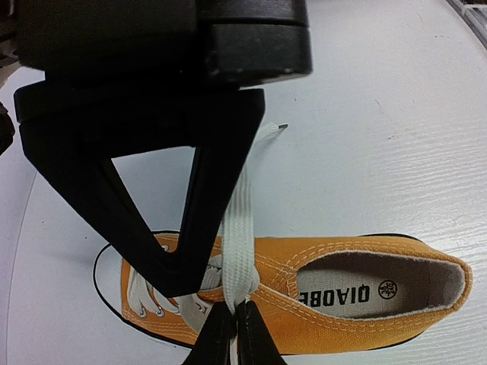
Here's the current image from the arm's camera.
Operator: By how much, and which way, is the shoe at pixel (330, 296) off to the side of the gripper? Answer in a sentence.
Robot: To be in line with the shoe at pixel (330, 296), the fingertips should slide 55 millimetres to the right.
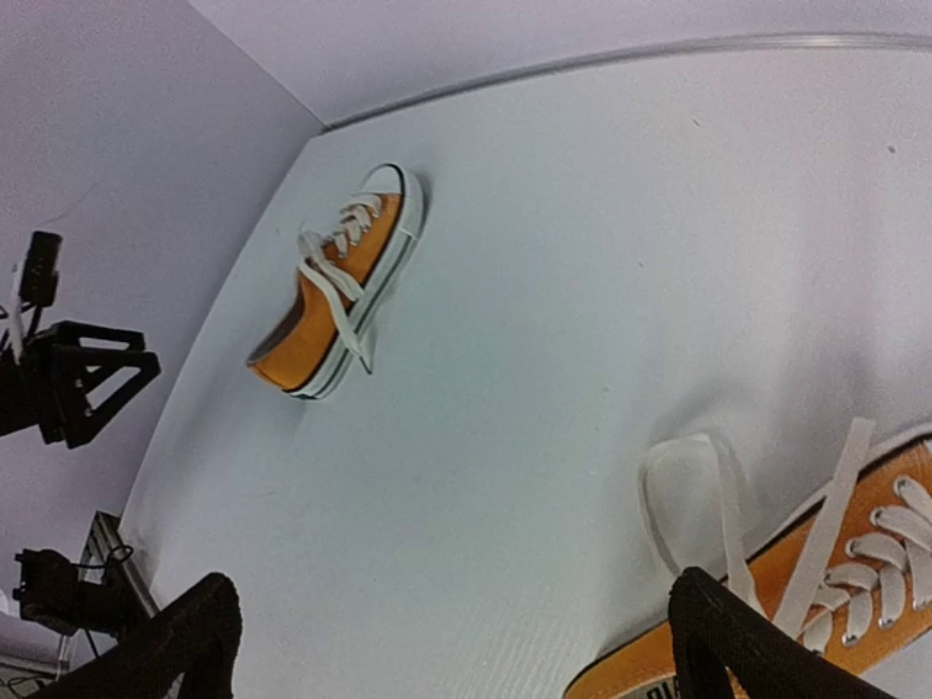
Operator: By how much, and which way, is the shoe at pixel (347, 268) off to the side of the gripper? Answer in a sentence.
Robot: To be in line with the shoe at pixel (347, 268), the fingertips should slide 98 millimetres to the left.
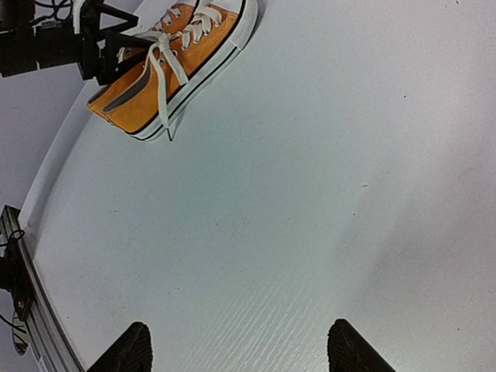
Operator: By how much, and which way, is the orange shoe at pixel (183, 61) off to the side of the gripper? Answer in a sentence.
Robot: To be in line with the orange shoe at pixel (183, 61), the fingertips should slide 70 millimetres to the left.
